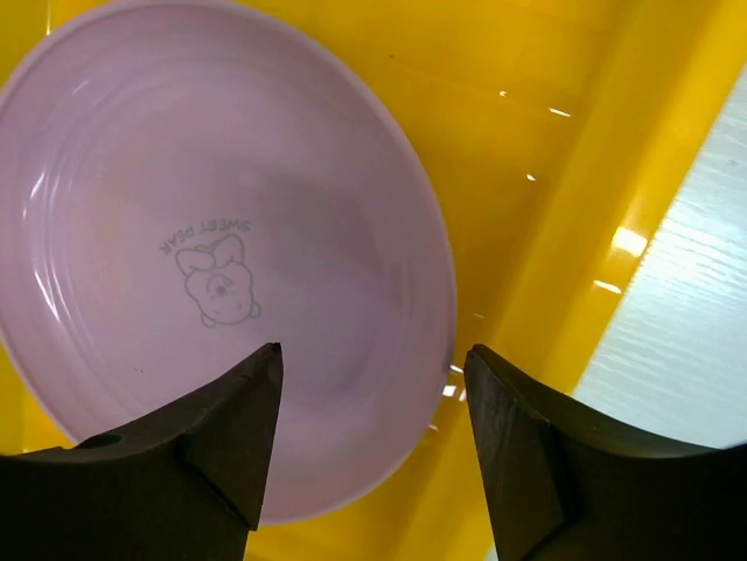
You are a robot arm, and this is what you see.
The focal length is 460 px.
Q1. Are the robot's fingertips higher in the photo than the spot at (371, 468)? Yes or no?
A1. yes

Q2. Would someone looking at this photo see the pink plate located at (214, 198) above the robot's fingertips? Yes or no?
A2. yes

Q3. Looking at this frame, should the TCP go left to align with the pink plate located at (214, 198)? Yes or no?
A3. yes

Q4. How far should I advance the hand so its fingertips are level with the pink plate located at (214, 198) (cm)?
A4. approximately 6 cm

